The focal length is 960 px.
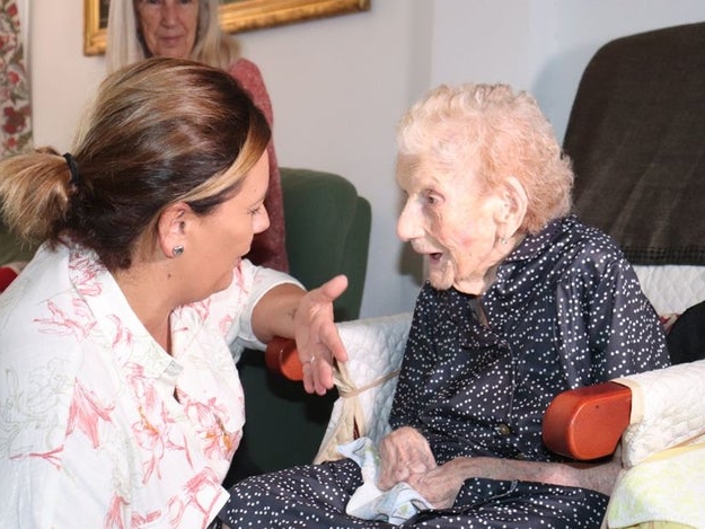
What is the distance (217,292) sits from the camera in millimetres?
1521

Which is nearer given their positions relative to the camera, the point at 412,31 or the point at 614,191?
the point at 614,191

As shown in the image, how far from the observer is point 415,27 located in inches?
97.5

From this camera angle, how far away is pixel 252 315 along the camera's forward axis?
1675 millimetres

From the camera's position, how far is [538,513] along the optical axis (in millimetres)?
1243

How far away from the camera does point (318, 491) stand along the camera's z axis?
1.44 metres

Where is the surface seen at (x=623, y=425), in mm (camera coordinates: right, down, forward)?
(315, 188, 1116)

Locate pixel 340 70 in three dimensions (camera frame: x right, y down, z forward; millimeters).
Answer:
(-35, -555, 2746)

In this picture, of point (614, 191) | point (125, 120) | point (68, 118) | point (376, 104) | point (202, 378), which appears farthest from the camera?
point (68, 118)

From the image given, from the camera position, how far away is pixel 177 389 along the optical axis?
1434mm

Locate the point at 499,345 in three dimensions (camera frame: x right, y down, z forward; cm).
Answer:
(22, 12, 145)

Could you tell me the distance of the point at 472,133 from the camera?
1412 millimetres

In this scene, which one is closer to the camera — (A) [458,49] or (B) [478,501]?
(B) [478,501]

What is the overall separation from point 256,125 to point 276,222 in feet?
2.63

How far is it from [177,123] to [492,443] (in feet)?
2.16

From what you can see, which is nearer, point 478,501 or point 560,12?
point 478,501

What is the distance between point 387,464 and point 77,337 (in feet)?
1.72

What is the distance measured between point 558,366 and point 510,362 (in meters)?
0.08

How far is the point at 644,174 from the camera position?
175 cm

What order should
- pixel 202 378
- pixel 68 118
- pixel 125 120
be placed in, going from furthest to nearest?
pixel 68 118
pixel 202 378
pixel 125 120

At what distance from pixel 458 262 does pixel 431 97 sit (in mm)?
255

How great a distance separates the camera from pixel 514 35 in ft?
7.10

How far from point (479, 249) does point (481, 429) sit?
272 millimetres
